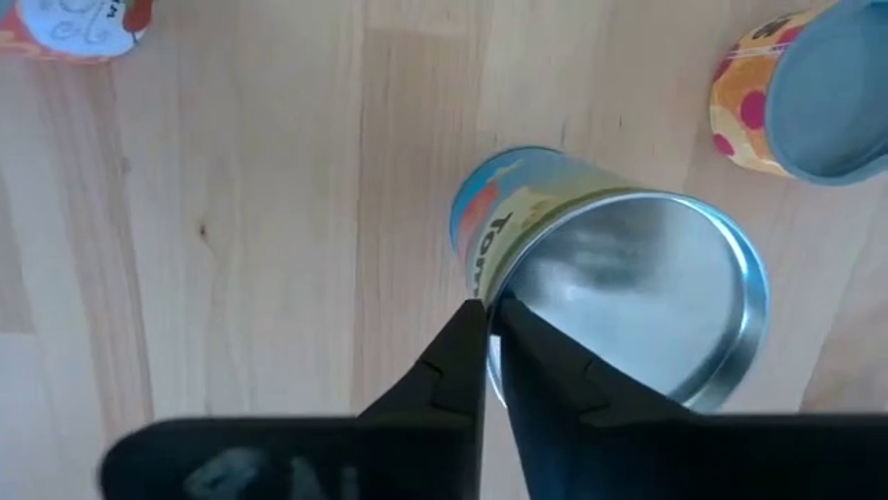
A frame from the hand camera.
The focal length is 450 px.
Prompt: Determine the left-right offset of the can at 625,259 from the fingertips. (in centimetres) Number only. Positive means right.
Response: +3.7

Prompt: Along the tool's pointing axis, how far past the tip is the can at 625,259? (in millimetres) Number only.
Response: 12

